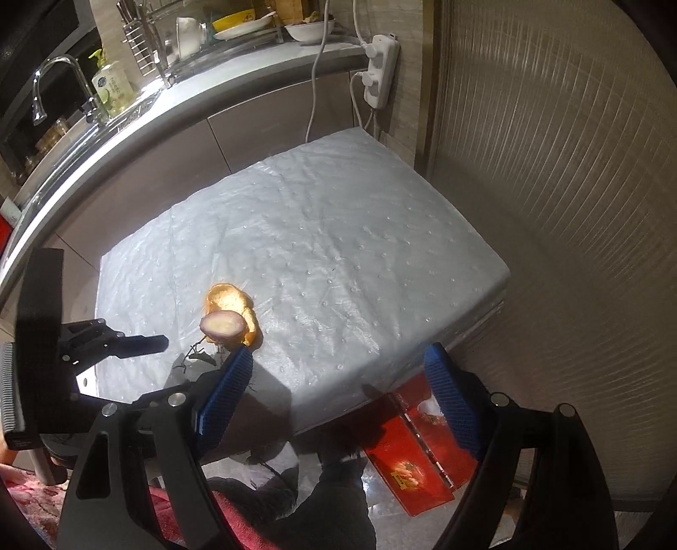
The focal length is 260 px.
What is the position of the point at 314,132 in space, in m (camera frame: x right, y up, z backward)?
(-0.051, 0.315, -0.501)

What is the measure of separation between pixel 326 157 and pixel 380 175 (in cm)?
10.2

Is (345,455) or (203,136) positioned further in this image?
(345,455)

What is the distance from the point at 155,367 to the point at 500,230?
514 mm

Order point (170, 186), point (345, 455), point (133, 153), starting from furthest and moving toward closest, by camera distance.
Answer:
1. point (345, 455)
2. point (170, 186)
3. point (133, 153)

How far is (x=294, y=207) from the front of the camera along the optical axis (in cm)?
34.8

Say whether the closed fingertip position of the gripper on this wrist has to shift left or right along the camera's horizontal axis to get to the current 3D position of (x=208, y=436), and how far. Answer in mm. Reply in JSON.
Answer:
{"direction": "left", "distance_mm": 43}

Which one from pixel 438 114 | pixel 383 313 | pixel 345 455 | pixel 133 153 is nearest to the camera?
pixel 383 313

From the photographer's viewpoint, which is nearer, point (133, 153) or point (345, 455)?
point (133, 153)

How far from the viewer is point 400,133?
1.561 ft

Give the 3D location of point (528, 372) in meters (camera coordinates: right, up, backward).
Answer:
(0.374, -0.184, -0.388)

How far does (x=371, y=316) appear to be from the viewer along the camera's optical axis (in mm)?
261

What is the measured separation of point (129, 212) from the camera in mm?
419

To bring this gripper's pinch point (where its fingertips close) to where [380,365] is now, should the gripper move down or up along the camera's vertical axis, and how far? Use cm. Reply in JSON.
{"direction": "down", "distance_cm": 4.8}

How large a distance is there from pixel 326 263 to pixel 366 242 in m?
0.05

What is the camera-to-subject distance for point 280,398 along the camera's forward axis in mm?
229

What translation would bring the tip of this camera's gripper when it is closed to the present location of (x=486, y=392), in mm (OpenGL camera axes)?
(52, -4, 54)

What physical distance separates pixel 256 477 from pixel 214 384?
0.99 m

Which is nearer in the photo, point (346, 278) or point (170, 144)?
point (346, 278)

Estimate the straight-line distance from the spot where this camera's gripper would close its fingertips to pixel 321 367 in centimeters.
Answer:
12.3

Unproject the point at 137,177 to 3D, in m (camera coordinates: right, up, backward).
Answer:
(-0.399, 0.201, -0.377)

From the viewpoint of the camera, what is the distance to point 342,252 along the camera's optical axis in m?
0.30

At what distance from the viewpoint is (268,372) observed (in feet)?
0.79

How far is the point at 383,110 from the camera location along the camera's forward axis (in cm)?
47.6

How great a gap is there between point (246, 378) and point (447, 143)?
39.0 centimetres

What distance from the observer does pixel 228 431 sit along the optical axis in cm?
21.6

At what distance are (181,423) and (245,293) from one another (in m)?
0.24
